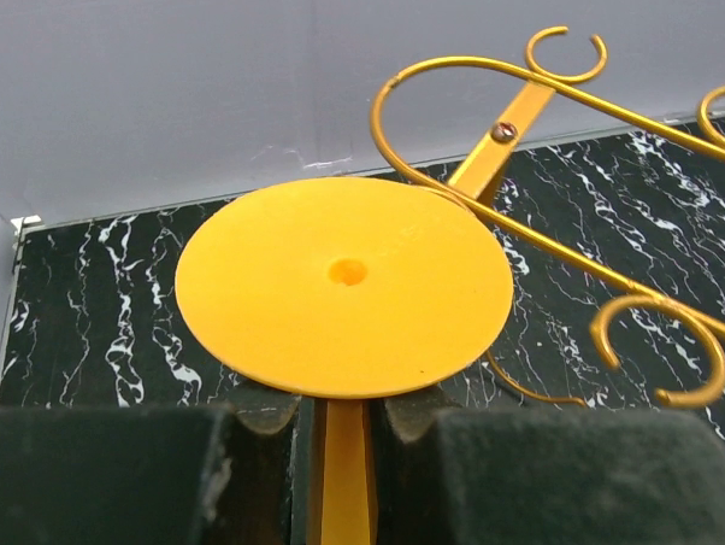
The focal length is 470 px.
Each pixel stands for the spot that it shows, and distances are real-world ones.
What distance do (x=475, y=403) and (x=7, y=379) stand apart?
18.06 inches

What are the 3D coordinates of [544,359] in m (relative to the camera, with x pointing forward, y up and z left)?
(0.491, -0.090, -0.188)

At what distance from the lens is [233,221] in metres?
0.12

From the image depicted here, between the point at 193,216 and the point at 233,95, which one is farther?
the point at 193,216

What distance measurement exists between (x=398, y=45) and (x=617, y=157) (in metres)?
0.37

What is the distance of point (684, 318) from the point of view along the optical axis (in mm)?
137

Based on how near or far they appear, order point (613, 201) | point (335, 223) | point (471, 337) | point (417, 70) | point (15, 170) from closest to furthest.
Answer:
point (471, 337) < point (335, 223) < point (417, 70) < point (15, 170) < point (613, 201)

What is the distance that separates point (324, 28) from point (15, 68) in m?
0.31

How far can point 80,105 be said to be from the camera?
1.593ft

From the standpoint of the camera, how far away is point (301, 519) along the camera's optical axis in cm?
7.6

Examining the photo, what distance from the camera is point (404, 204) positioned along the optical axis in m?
0.12

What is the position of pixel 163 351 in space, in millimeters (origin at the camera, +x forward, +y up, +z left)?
(476, -80, 203)

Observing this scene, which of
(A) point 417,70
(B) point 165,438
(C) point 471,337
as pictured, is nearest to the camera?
(B) point 165,438

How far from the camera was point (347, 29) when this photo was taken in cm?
51.0

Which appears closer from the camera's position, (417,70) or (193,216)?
(417,70)

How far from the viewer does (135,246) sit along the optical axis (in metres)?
0.55

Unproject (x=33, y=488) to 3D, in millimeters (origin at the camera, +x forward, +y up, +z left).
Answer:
(30, -14, 22)

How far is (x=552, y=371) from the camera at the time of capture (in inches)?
19.04

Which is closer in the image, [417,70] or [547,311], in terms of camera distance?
[417,70]

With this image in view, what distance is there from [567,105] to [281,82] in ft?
1.35

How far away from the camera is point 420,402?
0.08 metres

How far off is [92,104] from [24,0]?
4.19 inches

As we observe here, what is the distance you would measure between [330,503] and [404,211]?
71 mm
